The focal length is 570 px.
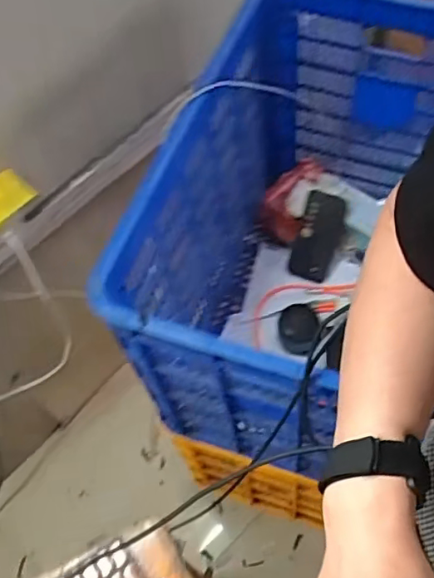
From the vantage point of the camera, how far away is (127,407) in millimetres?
1316

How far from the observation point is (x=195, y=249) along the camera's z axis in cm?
90.1

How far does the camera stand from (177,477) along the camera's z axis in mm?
1255

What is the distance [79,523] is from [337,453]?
3.508 ft

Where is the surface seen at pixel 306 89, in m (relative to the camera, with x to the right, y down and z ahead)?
(0.150, -0.306, 1.013)

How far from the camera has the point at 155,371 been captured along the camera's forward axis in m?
0.738

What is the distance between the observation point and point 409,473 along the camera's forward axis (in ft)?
0.969

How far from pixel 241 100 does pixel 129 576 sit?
0.661m

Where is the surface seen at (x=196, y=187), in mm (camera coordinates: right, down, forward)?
(-24, -130, 858)

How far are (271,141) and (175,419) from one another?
0.508 metres

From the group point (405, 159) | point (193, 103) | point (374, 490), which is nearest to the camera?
point (374, 490)

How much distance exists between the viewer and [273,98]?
95.5cm

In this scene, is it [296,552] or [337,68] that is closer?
[337,68]

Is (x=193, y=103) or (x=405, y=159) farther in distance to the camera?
(x=405, y=159)

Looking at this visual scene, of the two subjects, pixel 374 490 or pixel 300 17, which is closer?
pixel 374 490

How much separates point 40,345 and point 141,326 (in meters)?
0.602

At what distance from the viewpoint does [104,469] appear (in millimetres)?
1267

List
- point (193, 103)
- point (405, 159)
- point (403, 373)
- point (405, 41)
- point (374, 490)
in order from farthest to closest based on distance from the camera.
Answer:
point (405, 159) > point (405, 41) > point (193, 103) > point (403, 373) > point (374, 490)

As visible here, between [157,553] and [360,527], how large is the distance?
394 millimetres

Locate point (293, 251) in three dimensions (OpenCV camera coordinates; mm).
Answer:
(138, -57, 1044)

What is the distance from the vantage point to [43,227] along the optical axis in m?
1.008

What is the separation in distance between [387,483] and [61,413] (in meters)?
1.102

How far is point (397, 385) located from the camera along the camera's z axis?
0.321 metres
